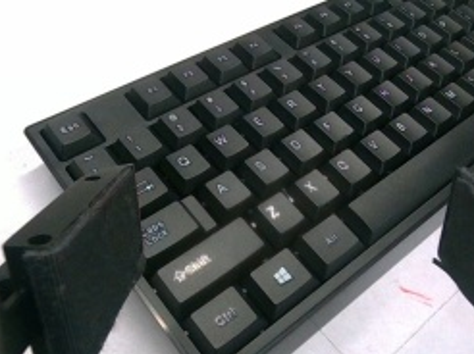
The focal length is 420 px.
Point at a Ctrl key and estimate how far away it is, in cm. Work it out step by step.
Pixel: (226, 324)
Opposite edges: (196, 347), (247, 306)
Span in the image = sqrt((247 - 196)^2 + (347 - 306)^2) = 65 px
Actual span: about 2.0 cm
Depth = focal length * actual span / span in the image = 420 * 2.0 / 65 = 12.9 cm
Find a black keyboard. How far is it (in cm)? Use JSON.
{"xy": [299, 137], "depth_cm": 17.3}
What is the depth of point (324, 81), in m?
0.192
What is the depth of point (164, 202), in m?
0.154
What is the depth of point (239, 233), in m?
0.148
